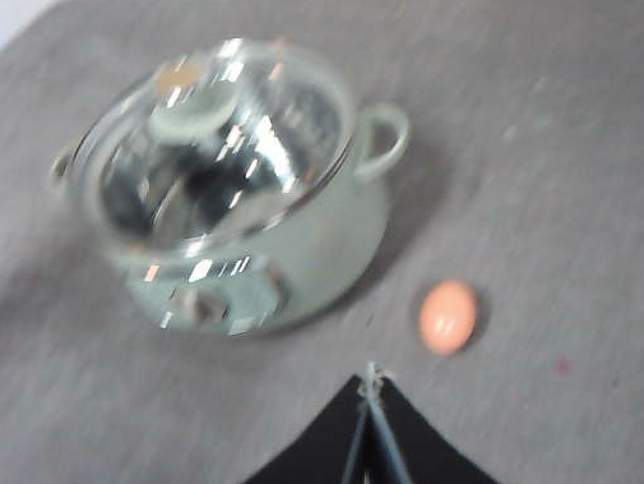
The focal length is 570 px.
- Tell me the gap between the fingertips and the egg. Tell me briefly.
- approx 30.7 centimetres
